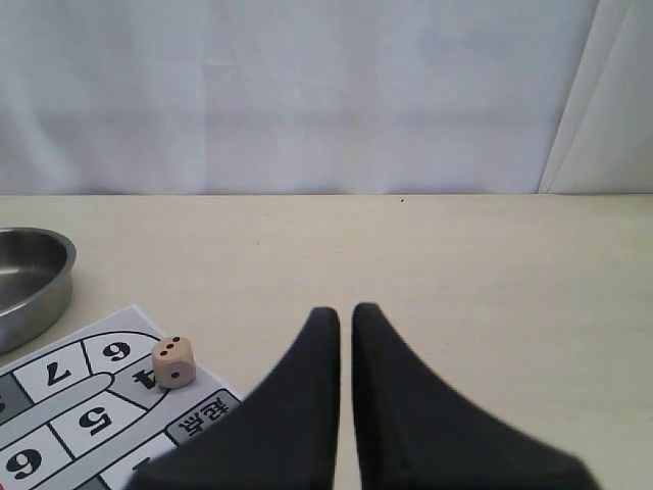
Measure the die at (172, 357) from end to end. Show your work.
Actual size ≈ 3.8 cm
Edge pixels: (170, 338), (177, 388)
Apparent size = sqrt((177 - 170)^2 + (388 - 338)^2) = 50 px
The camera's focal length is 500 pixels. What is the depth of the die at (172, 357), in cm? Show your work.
Distance = focal length * actual size / apparent size = 500 * 3.8 / 50 = 38.0 cm
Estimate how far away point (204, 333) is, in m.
0.453
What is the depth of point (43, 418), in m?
0.371
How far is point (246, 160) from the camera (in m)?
0.698
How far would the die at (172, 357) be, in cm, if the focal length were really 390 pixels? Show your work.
Distance = focal length * actual size / apparent size = 390 * 3.8 / 50 = 29.6 cm
